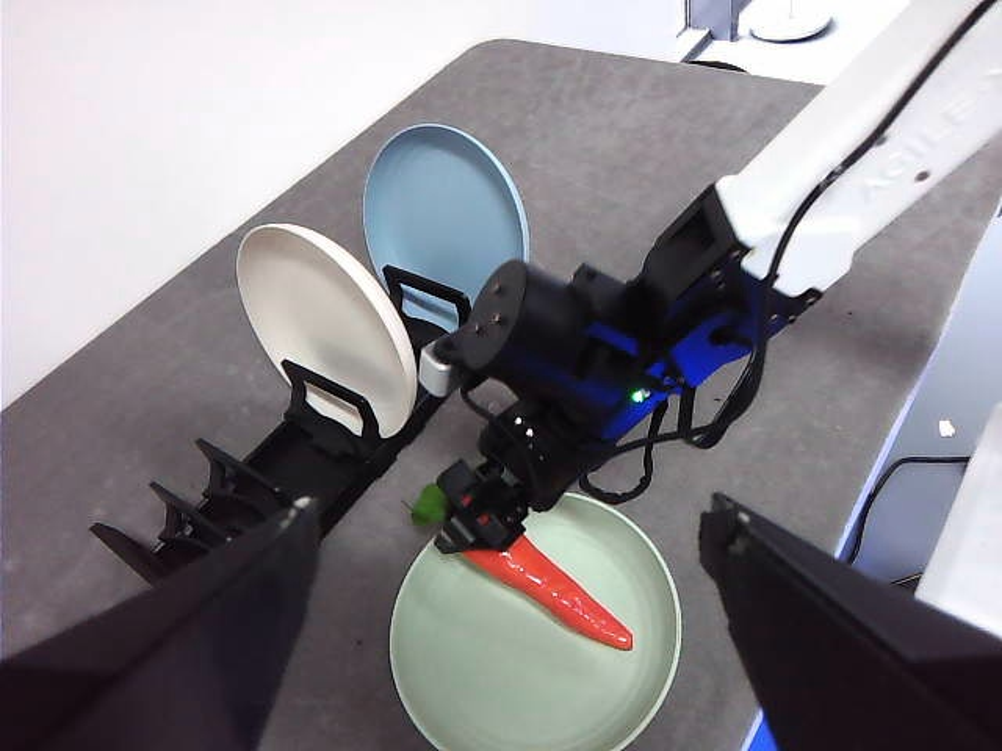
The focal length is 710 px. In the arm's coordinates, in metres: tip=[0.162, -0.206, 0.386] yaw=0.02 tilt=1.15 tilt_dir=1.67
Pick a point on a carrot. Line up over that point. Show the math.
Carrot: pixel (550, 582)
Where the gripper would land: below the image
Gap right in the image ≈ -0.037 m
Gap up in the image ≈ 0.170 m
Image right, in the arm's axes = (cos(yaw), sin(yaw)) = (cos(0.02), sin(0.02)) = (1.000, 0.020)
Image up, in the arm's axes = (-sin(yaw), cos(yaw)) = (-0.020, 1.000)
Move = gap right · image right + gap up · image up = -0.037 · (1.000, 0.020) + 0.170 · (-0.020, 1.000) = (-0.040, 0.169) m
Target = tip + move = (0.162, -0.206) + (-0.040, 0.169) = (0.122, -0.037) m
Distance to move = √((-0.040)² + 0.169²) = 0.174 m
Lined up already (within 0.02 m)? 0.174 ≥ 0.02, so no
